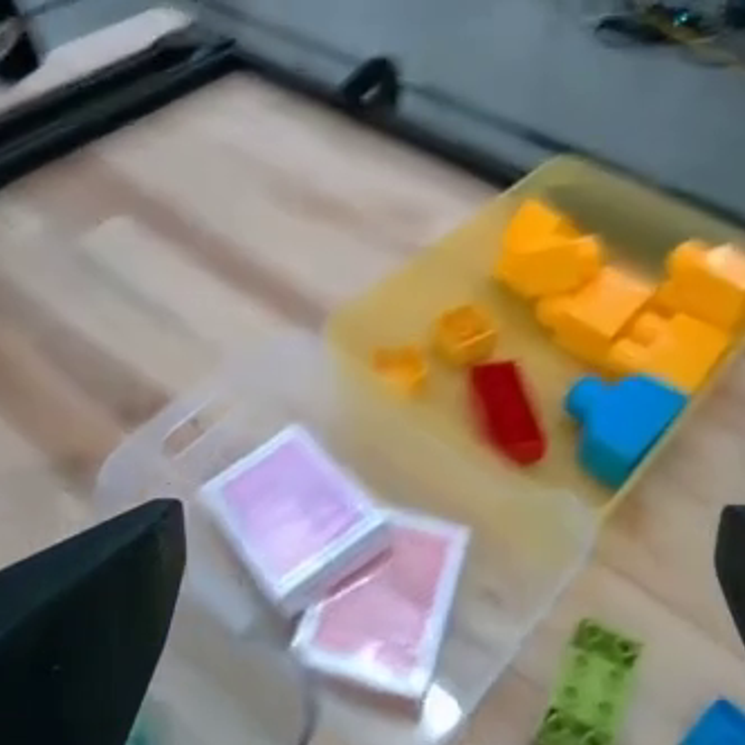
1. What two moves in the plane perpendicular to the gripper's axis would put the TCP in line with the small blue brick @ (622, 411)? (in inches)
4.9 in right; 3.7 in down
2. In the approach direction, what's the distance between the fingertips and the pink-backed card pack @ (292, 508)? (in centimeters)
roughly 23.4 cm
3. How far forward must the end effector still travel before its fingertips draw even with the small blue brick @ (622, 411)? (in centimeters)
roughly 29.5 cm
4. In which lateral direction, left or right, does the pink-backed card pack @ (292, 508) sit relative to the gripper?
left
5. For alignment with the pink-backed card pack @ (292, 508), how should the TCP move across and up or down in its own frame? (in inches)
2.3 in left; 4.8 in down
